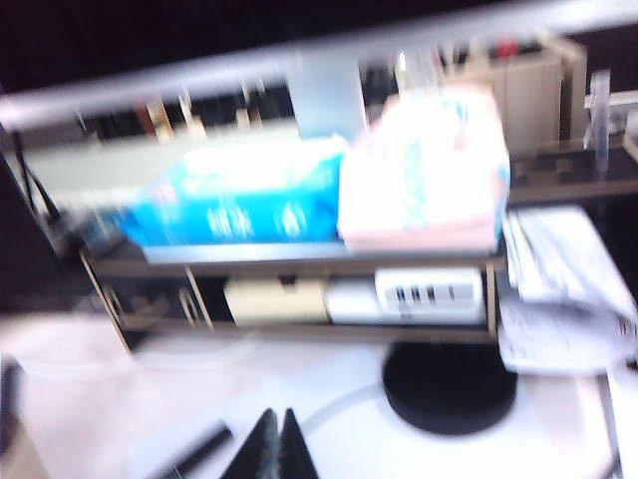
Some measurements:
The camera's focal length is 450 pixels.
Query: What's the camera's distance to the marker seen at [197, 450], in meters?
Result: 0.345
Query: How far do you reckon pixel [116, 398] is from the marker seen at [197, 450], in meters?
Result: 0.117
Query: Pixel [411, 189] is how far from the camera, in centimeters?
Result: 31.2
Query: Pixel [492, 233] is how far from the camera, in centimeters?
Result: 29.9
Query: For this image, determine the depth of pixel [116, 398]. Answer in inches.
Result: 16.3
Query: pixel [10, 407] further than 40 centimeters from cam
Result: No.
